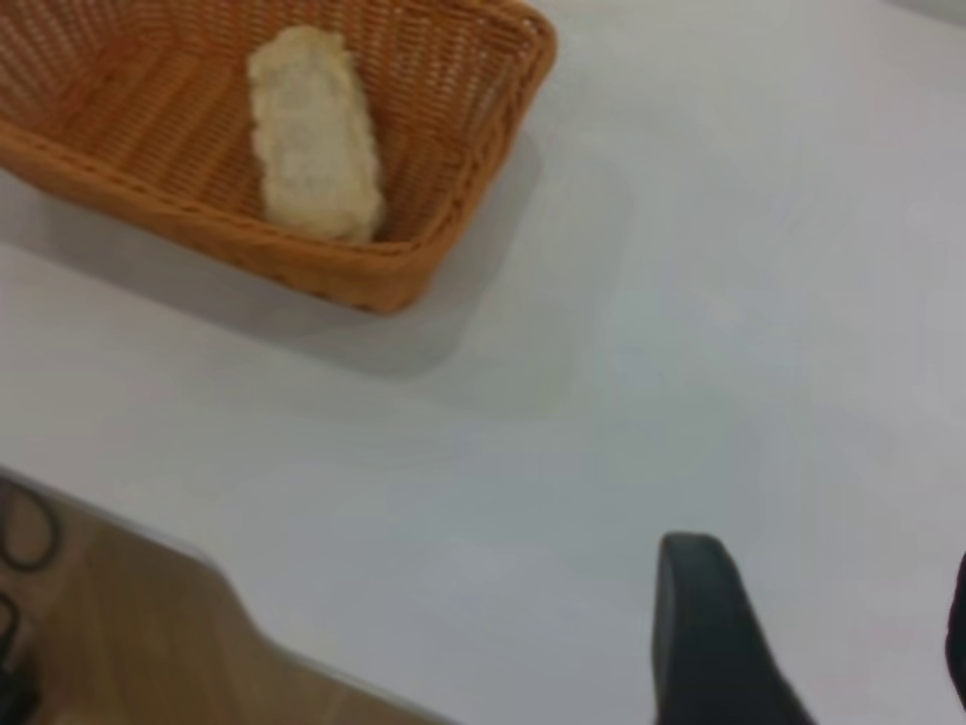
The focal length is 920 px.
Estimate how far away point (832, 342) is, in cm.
50.8
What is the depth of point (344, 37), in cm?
53.5
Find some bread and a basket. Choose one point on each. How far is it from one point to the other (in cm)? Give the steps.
Bread: at (314, 133), depth ≈ 47.8 cm
Basket: at (453, 197), depth ≈ 41.6 cm
Difference across the image ≈ 8.6 cm
Depth difference = 47.8 − 41.6 = 6.2 cm
Straight-line distance = √(difference across the image² + depth difference²) = √(8.6² + 6.2²) = 10.6 cm
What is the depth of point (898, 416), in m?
0.487
